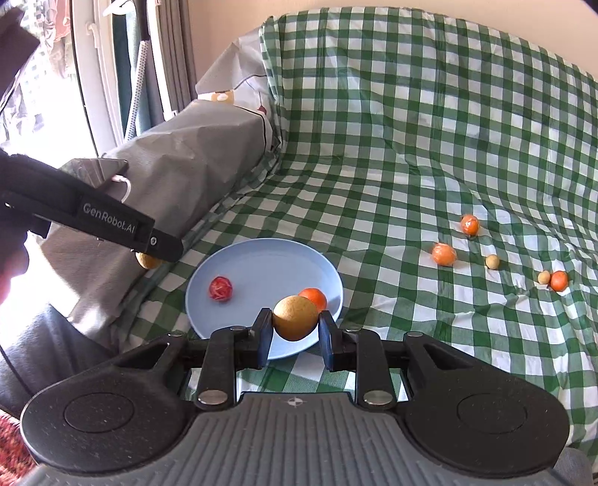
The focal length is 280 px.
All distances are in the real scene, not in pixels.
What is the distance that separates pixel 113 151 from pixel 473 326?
1.992ft

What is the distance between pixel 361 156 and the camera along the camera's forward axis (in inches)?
24.32

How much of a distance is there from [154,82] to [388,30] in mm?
738

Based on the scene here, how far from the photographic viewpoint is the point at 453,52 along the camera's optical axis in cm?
45.6

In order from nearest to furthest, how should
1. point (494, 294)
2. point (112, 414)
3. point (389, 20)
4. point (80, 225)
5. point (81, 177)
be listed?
point (112, 414)
point (80, 225)
point (81, 177)
point (494, 294)
point (389, 20)

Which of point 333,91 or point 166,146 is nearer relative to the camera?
point 166,146

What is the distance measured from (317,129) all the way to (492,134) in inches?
17.16

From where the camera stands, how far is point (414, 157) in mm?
566

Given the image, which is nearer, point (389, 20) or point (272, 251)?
point (272, 251)

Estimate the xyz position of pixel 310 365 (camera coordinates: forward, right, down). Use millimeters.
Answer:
(294, 15, 128)

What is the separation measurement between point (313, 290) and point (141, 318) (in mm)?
227

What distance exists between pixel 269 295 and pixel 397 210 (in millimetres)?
310

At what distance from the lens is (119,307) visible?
0.995 feet

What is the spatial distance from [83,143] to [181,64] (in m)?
0.501

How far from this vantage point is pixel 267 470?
37mm

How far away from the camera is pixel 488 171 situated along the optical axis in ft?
1.736

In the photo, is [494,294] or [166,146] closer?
[494,294]

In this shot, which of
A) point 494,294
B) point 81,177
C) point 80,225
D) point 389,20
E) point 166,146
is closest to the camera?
point 80,225

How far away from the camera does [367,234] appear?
47.2 centimetres

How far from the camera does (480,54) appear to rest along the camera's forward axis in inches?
16.88

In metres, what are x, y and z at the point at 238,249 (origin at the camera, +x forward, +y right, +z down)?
(0.407, -0.087, -0.003)

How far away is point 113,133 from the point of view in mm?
898

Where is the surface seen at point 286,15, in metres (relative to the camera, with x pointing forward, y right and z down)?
(0.556, -0.030, -0.635)
